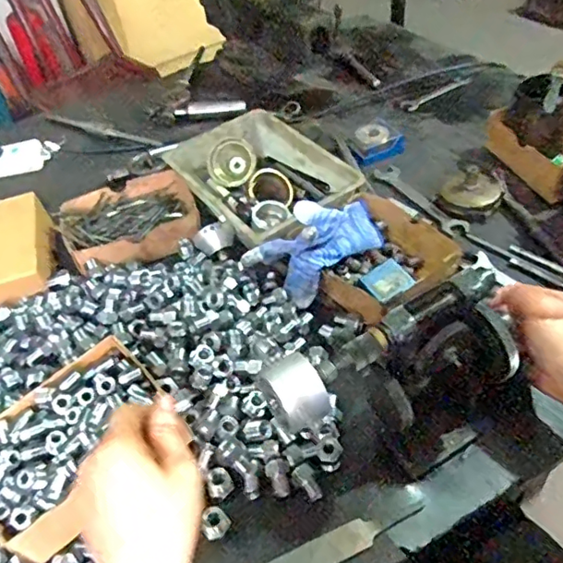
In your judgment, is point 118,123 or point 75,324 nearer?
point 75,324

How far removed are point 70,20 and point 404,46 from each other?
1624 mm

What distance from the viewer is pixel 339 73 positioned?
1038 mm

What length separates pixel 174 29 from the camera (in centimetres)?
212.0

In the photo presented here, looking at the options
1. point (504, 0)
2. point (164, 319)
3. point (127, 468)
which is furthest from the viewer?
point (504, 0)

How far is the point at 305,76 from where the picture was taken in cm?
103.6

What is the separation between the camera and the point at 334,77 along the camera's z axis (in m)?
1.036

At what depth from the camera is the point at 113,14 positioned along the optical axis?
1987 millimetres

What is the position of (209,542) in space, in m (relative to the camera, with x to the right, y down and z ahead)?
(-0.060, 0.217, 0.459)

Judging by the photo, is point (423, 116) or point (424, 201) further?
point (423, 116)

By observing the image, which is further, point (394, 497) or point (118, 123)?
point (118, 123)

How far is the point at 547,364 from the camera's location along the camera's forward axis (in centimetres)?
48.1

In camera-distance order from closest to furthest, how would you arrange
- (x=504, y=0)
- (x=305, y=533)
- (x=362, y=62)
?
(x=305, y=533) < (x=362, y=62) < (x=504, y=0)

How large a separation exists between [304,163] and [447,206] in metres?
0.204

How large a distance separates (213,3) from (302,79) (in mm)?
242

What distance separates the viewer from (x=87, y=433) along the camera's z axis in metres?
0.437

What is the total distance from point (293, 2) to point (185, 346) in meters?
0.730

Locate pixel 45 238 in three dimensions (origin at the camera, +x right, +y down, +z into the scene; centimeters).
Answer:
(-30.2, -5.5, 70.7)

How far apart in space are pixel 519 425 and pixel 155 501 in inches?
13.27

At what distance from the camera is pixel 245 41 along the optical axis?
40.93 inches

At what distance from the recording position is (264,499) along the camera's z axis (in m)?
0.477

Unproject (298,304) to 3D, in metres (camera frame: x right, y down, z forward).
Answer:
(0.019, 0.026, 0.630)

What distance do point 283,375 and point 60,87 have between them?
1878 mm
